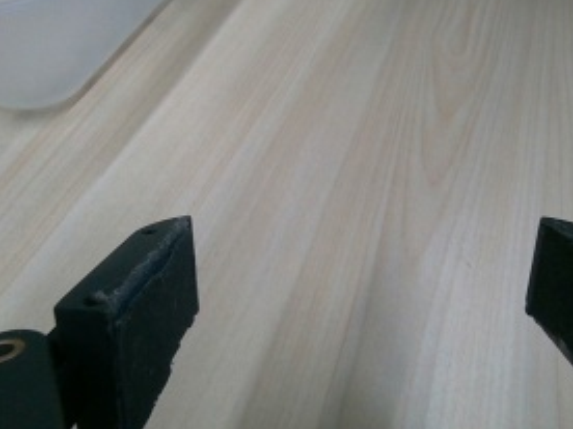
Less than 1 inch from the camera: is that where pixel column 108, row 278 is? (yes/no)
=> no
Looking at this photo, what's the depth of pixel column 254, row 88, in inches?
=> 8.1 inches
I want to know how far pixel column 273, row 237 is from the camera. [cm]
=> 16.4 centimeters
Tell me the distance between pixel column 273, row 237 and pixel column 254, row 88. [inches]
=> 3.1 inches
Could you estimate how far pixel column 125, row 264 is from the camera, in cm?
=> 7.6 centimeters
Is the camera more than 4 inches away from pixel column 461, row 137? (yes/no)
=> yes
